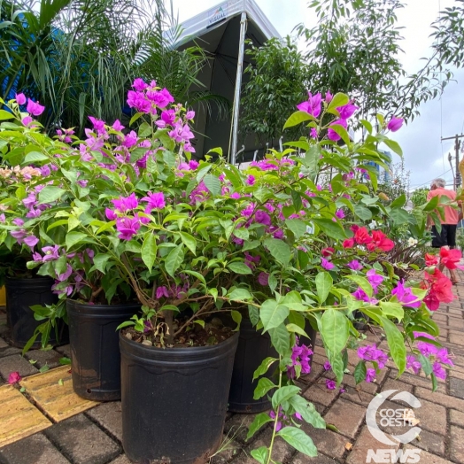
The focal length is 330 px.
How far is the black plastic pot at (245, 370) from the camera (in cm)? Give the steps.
Edge pixels: (249, 319), (238, 413)
Physical size ≈ 36.0 cm
Apparent size = sqrt((249 - 238)^2 + (413 - 319)^2) = 95 px
Distance from the camera = focal length * physical size / apparent size = 330 * 36.0 / 95 = 125.1 cm
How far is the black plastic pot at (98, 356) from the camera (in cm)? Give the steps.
Edge pixels: (102, 304), (102, 401)
Physical size ≈ 38.0 cm
Apparent size = 401 - 304 = 97 px
Distance from the camera = focal length * physical size / apparent size = 330 * 38.0 / 97 = 129.3 cm
